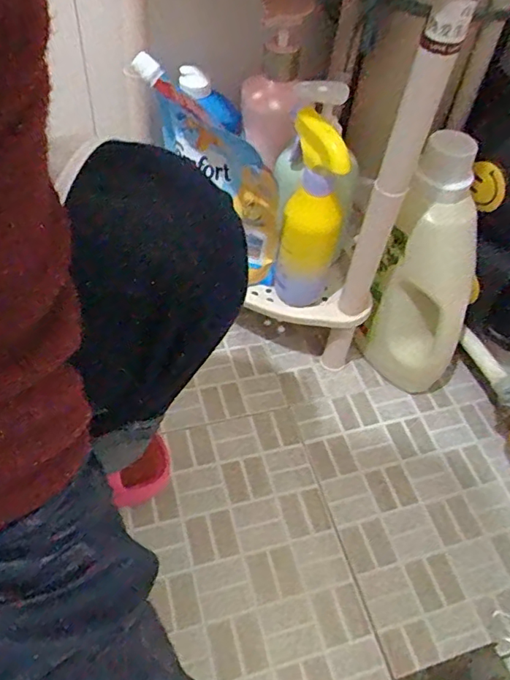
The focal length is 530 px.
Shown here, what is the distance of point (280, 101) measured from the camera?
0.52m

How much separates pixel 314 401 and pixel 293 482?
0.10 meters

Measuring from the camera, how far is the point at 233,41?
0.59m

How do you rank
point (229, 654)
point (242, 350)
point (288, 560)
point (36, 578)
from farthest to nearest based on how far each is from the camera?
point (242, 350) > point (288, 560) > point (229, 654) > point (36, 578)

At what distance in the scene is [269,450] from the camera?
0.59 meters

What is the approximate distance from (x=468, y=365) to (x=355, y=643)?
0.34 metres

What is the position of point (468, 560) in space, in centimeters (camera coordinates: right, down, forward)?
(21.2, 21.9, 52.9)

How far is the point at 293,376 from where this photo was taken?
65.4cm

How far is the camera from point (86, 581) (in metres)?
0.25

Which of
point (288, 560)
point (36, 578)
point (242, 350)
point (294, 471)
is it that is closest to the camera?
point (36, 578)

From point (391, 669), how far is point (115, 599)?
32.6 centimetres

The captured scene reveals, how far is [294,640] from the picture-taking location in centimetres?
47.7

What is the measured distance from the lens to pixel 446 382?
658 mm

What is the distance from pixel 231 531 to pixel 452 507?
23.3cm

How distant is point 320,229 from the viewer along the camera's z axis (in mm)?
551

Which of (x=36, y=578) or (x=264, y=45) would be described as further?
(x=264, y=45)

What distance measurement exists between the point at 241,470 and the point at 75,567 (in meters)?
0.34

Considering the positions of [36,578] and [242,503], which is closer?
[36,578]

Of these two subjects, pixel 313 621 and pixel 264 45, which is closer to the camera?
pixel 313 621

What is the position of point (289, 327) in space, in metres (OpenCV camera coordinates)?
(0.044, -0.016, 0.681)

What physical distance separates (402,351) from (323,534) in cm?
21.7

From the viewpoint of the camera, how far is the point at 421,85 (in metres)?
0.42

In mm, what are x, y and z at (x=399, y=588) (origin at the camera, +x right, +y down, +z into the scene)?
(139, 239, 513)
